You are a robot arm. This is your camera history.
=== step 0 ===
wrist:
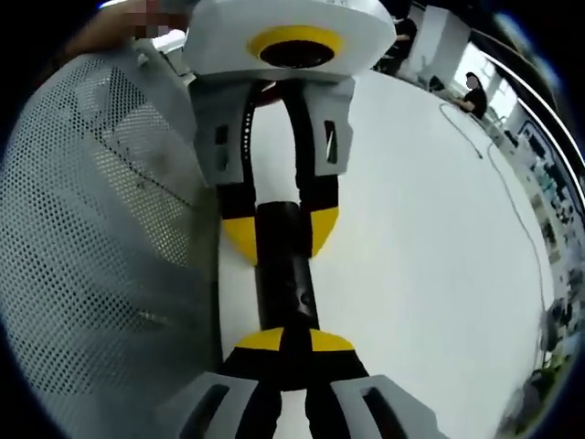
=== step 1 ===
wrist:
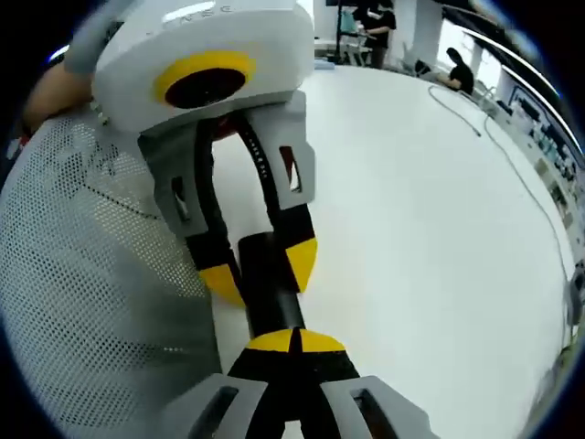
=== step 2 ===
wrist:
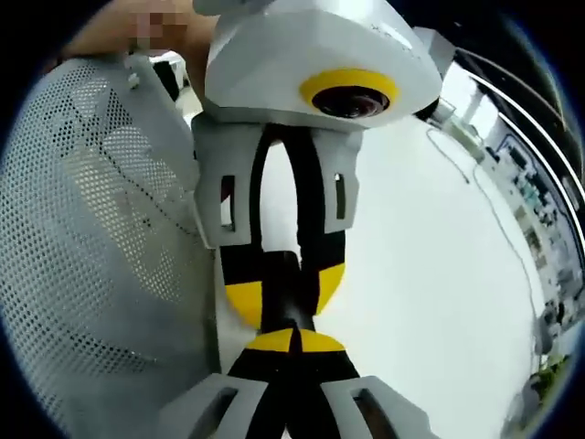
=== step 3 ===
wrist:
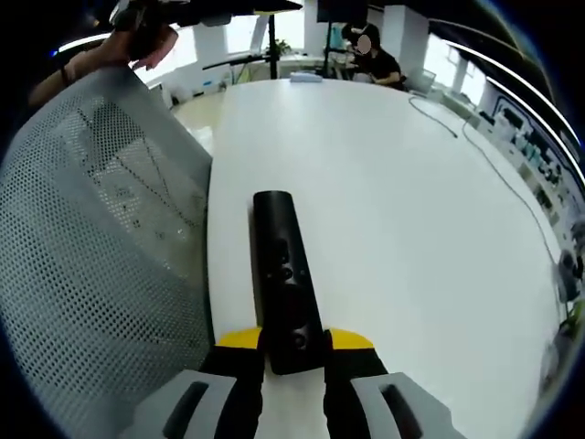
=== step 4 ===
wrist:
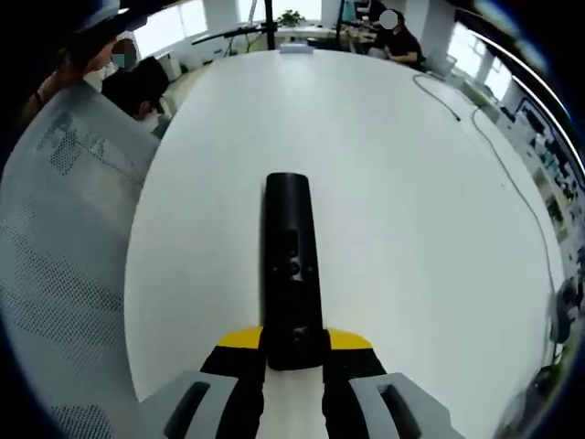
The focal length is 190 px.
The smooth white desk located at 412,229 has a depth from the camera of 153 millimeters.
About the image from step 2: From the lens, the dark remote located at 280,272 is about 143 millimeters away.
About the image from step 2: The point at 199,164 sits 76 millimeters from the camera.
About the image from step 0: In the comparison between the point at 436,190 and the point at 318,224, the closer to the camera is the point at 318,224.
